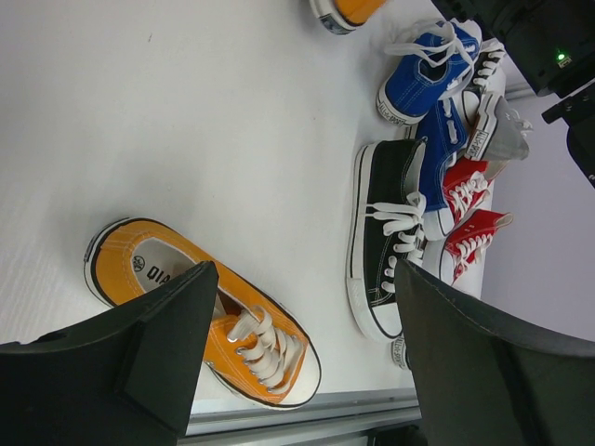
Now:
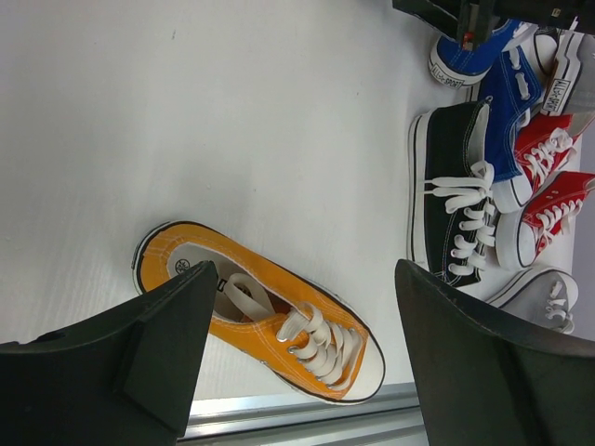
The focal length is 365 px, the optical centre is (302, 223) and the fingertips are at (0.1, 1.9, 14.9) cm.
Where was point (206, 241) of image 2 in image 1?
[168, 238]
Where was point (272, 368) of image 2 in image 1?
[217, 370]
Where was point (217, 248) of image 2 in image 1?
[178, 246]
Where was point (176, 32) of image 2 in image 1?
[152, 36]
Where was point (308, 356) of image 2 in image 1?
[255, 357]
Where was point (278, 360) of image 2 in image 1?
[225, 360]
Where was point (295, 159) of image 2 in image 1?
[251, 170]
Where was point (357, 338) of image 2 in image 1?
[298, 345]
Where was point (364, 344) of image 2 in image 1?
[304, 351]
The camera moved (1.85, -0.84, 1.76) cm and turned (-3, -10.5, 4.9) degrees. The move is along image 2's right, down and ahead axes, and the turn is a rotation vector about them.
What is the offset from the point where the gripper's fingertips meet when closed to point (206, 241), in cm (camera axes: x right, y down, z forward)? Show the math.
Same point in image 1: (168, 238)
Lens distortion: small
With the camera's turn undone = (168, 238) rotated by (3, 10.5, -4.9) degrees = (241, 227)
Parallax in x = 241 - 206 = 35 px
Pixels from centre = 241 - 302 = -61 px
Depth = (focal length · move right - pixels from centre · move ahead) / parallax = (365 · 1.85 - (-61) · 1.76) / 35 = (675.25 - (-107.36)) / 35 = 782.61 / 35 = 22.4 cm
Right of the camera = (x - centre x) · depth / focal length = (206 - 302) · 22.4 / 365 = -5.9 cm
Down from the camera = (y - centre y) · depth / focal length = (241 - 223) · 22.4 / 365 = 1.1 cm
From the fingertips = (right, down, depth) - fingertips = (-5.9, 1.1, 22.4) - (0.1, 1.9, 14.9) = (-6.0, -0.8, 7.5) cm
Is that point where the fingertips would close? no
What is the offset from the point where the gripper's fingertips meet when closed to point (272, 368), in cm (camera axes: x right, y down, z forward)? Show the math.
Same point in image 1: (217, 370)
Lens distortion: small
With the camera's turn undone = (217, 370) rotated by (3, 10.5, -4.9) degrees = (298, 349)
Parallax in x = 298 - 272 = 26 px
Pixels from centre = 298 - 302 = -4 px
Depth = (focal length · move right - pixels from centre · move ahead) / parallax = (365 · 1.85 - (-4) · 1.76) / 26 = (675.25 - (-7.04)) / 26 = 682.29 / 26 = 26.2 cm
Right of the camera = (x - centre x) · depth / focal length = (272 - 302) · 26.2 / 365 = -2.2 cm
Down from the camera = (y - centre y) · depth / focal length = (368 - 223) · 26.2 / 365 = 10.4 cm
From the fingertips = (right, down, depth) - fingertips = (-2.2, 10.4, 26.2) - (0.1, 1.9, 14.9) = (-2.3, 8.5, 11.3) cm
Is that point where the fingertips would close? no
